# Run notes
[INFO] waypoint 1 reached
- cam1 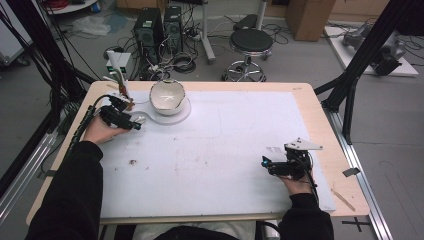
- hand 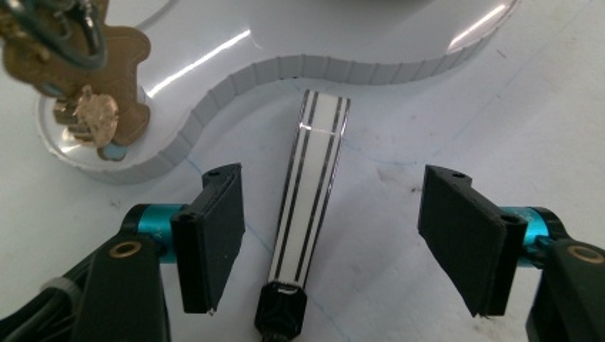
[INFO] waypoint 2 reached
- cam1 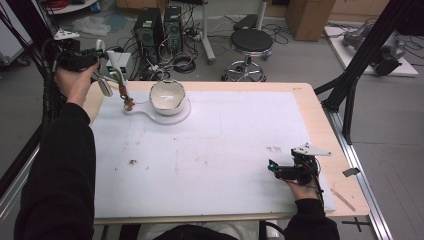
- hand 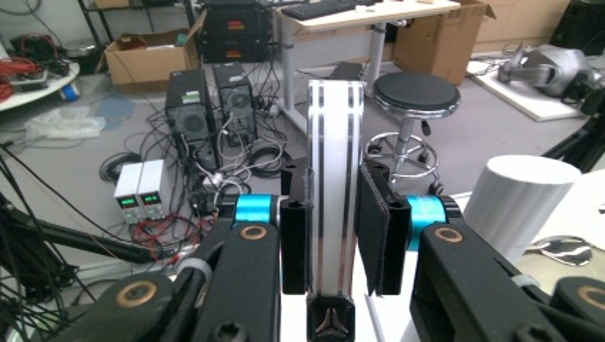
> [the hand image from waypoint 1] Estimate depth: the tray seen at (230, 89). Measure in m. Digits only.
0.129
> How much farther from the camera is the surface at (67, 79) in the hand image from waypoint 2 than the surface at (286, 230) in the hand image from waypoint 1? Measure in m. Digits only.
1.921
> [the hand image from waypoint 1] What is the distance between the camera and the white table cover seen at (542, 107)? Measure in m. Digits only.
0.143
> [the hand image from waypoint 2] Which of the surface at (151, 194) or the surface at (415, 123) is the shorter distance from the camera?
surface at (151, 194)
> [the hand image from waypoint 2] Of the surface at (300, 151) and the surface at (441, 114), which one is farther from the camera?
surface at (300, 151)
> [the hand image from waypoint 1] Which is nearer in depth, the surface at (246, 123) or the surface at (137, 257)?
surface at (137, 257)
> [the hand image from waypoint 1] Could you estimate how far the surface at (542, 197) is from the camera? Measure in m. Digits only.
0.131
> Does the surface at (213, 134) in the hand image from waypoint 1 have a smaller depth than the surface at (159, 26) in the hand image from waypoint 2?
yes
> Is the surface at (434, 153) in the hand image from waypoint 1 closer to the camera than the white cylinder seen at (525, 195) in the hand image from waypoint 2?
no
